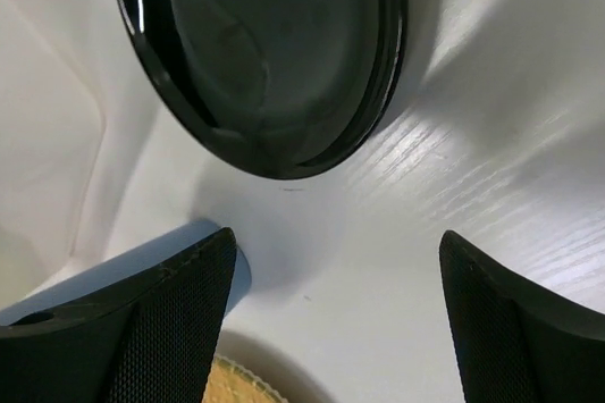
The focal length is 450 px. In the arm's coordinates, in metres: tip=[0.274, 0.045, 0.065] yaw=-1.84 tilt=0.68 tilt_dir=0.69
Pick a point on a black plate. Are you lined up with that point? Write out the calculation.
Black plate: at (267, 17)
Where the gripper would land, going straight down: (409, 177)
Offset right in the image ≈ -0.065 m
Offset up in the image ≈ 0.060 m
Image right, in the arm's axes = (cos(yaw), sin(yaw)) = (cos(-1.84), sin(-1.84)) = (-0.266, -0.964)
Image up, in the arm's axes = (-sin(yaw), cos(yaw)) = (0.964, -0.266)
Move = offset right × image right + offset up × image up = -0.065 × (-0.266, -0.964) + 0.060 × (0.964, -0.266) = (0.075, 0.047) m
Goal = tip + move = (0.274, 0.045) + (0.075, 0.047) = (0.349, 0.092) m
Length of the move = √(0.075² + 0.047²) = 0.089 m
Lined up (within 0.02 m)? 0.089 ≥ 0.02, so no
